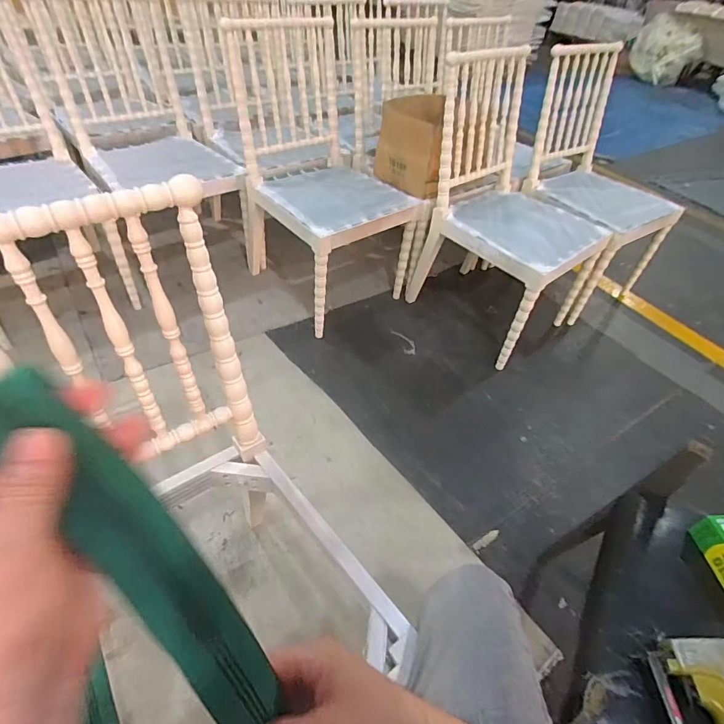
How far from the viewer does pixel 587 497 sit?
49.12 inches

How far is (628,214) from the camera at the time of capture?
5.032 feet

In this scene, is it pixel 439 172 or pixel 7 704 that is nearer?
pixel 7 704

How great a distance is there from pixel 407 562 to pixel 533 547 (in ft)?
1.08

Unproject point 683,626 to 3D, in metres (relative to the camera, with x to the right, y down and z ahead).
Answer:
(0.450, 0.371, 0.615)

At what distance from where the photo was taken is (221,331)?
647 millimetres

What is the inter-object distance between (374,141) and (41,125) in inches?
46.64

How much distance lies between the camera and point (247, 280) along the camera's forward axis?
182.8 cm

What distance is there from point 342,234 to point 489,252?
46.8 centimetres

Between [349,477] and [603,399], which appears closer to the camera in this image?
[349,477]

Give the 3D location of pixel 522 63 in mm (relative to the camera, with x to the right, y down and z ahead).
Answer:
(511, -953, 1397)

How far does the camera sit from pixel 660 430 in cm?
144.7

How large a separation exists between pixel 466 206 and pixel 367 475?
1004mm

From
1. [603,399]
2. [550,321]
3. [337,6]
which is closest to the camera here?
[603,399]

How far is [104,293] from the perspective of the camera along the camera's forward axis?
0.53 meters

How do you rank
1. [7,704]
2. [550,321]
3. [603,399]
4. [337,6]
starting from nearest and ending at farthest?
[7,704] → [603,399] → [550,321] → [337,6]

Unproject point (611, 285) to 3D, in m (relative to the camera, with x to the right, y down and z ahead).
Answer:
(1.134, -0.345, 1.991)

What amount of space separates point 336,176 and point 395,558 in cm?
132.1

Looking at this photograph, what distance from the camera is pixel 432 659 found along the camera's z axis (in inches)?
20.74

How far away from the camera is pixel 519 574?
106.9cm

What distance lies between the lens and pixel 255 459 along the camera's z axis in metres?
0.79

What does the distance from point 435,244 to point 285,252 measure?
29.31 inches

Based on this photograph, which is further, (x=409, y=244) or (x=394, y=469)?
(x=409, y=244)
